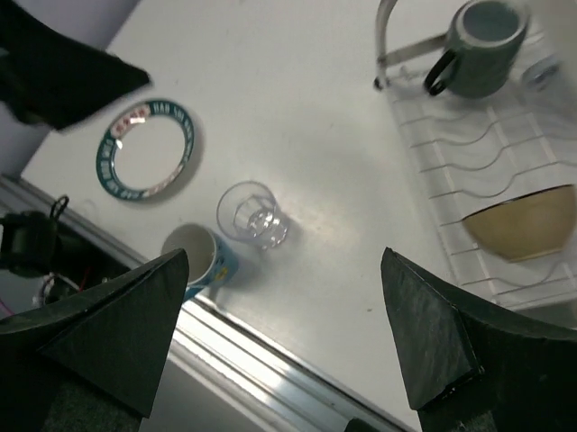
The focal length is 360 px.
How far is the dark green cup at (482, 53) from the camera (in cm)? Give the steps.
True span: about 8.6 cm
Endpoints: (447, 37), (511, 66)
Span in pixels = sqrt((511 - 447)^2 + (66 - 37)^2) = 70 px
Distance = focal length * true span / span in pixels = 360 * 8.6 / 70 = 44.2 cm
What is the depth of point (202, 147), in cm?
62.2
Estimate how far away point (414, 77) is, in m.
0.529
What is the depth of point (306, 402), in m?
0.462
